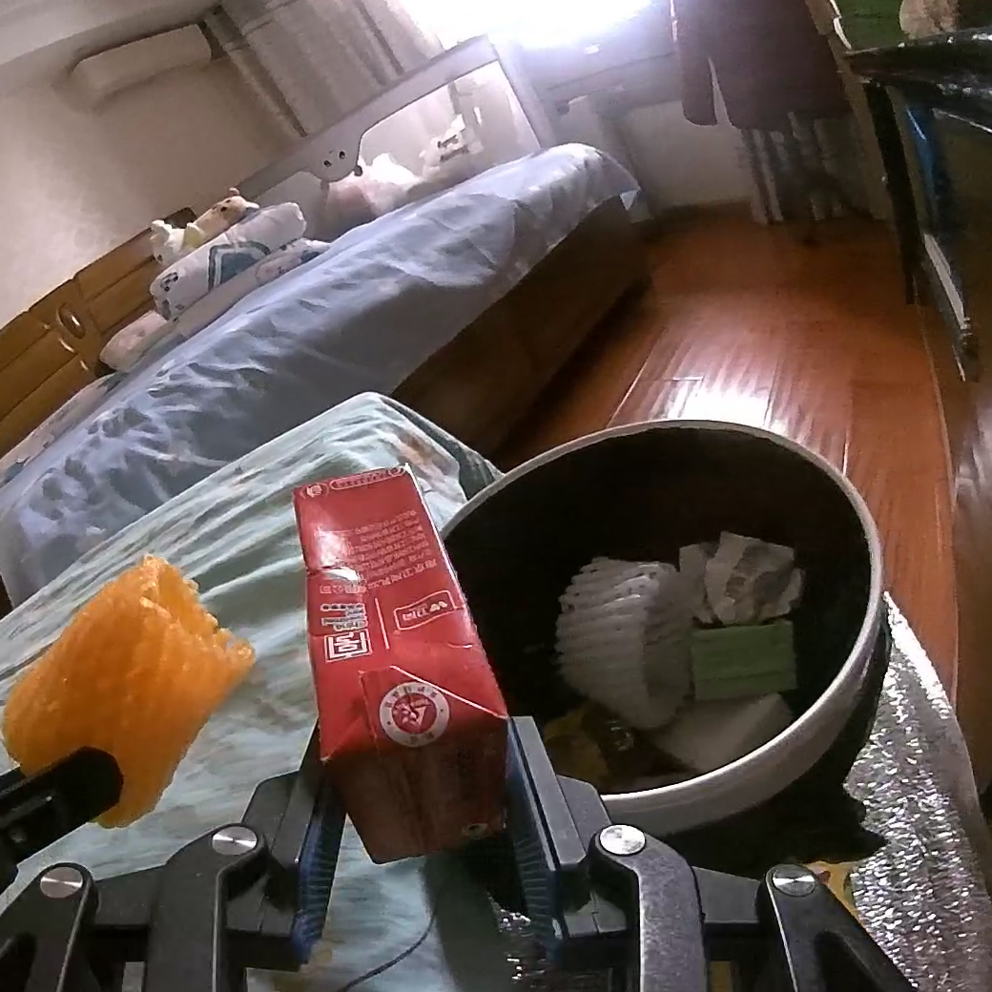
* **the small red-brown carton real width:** 3 cm.
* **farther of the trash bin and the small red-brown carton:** The trash bin.
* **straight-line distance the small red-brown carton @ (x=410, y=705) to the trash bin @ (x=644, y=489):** 23 cm.
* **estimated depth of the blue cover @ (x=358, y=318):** 83 cm.
